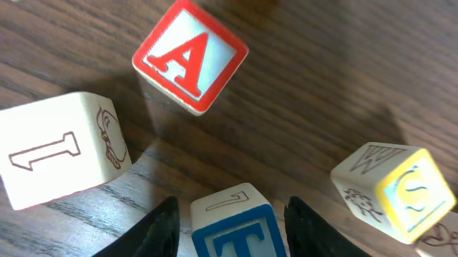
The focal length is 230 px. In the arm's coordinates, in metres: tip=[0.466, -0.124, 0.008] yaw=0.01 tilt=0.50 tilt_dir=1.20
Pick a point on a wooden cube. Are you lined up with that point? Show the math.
Wooden cube: at (438, 243)
Spot straight below the gripper: (228, 210)
Offset right in the image ≈ 0.114 m
Offset up in the image ≈ -0.025 m
Image right, in the arm's axes = (cos(yaw), sin(yaw)) = (cos(0.01), sin(0.01)) = (1.000, 0.010)
Image up, in the arm's axes = (-sin(yaw), cos(yaw)) = (-0.010, 1.000)
Move = offset right · image right + offset up · image up = 0.114 · (1.000, 0.010) + (-0.025) · (-0.010, 1.000) = (0.114, -0.024) m
Goal = tip + move = (0.466, -0.124) + (0.114, -0.024) = (0.580, -0.148) m
Length of the move = √(0.114² + (-0.024)²) = 0.116 m
Lined up (within 0.02 m)? 0.116 ≥ 0.02, so no
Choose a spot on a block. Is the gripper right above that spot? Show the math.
Block: at (64, 153)
Spot straight below the gripper: (228, 210)
Offset right in the image ≈ -0.054 m
Offset up in the image ≈ 0.026 m
Image right, in the arm's axes = (cos(yaw), sin(yaw)) = (cos(0.01), sin(0.01)) = (1.000, 0.010)
Image up, in the arm's axes = (-sin(yaw), cos(yaw)) = (-0.010, 1.000)
Move = offset right · image right + offset up · image up = -0.054 · (1.000, 0.010) + 0.026 · (-0.010, 1.000) = (-0.054, 0.025) m
Goal = tip + move = (0.466, -0.124) + (-0.054, 0.025) = (0.412, -0.099) m
Length of the move = √((-0.054)² + 0.025²) = 0.060 m
Lined up (within 0.02 m)? 0.060 ≥ 0.02, so no
